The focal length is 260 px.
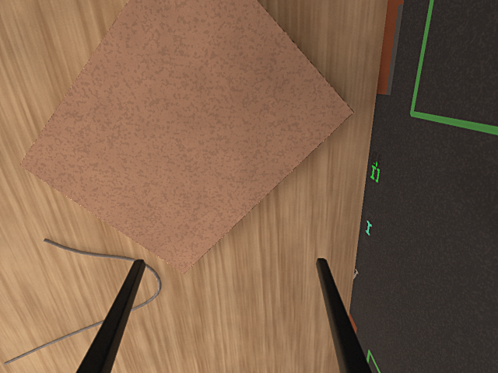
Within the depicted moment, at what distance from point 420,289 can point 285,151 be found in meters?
0.145

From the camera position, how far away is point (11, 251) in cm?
27.8

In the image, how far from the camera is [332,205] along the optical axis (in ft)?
0.890

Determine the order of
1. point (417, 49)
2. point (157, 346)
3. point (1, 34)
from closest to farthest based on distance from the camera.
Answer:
1. point (417, 49)
2. point (1, 34)
3. point (157, 346)

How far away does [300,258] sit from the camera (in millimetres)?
297

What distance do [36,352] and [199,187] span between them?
0.332 meters

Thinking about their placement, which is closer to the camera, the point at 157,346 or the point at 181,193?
the point at 181,193

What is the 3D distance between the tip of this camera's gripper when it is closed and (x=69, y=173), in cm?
17.8

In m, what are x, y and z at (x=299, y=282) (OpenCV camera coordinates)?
(0.061, 0.115, 0.310)

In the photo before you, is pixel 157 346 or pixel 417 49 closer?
pixel 417 49

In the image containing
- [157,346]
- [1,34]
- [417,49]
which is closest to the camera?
[417,49]

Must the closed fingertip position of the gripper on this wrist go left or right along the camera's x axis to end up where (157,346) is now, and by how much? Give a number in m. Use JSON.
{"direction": "left", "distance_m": 0.111}

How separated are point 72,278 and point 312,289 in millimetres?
279

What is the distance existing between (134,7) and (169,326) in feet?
1.109

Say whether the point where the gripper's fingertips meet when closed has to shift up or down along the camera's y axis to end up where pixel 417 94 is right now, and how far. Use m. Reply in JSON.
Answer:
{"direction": "up", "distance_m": 0.103}

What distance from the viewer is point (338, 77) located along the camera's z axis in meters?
0.224

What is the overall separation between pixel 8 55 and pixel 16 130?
6.1cm

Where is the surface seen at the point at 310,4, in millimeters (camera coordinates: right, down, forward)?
(48, -142, 203)

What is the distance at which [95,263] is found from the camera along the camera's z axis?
0.288 meters

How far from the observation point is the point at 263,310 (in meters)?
0.325

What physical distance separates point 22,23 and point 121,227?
0.591 feet

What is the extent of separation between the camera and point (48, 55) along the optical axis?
0.209 m

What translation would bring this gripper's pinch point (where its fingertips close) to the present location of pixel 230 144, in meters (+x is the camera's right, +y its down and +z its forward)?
(-0.006, -0.076, 0.084)

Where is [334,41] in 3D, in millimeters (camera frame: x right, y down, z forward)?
(70, -119, 213)

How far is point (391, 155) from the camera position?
0.698ft

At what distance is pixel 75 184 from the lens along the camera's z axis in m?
0.230
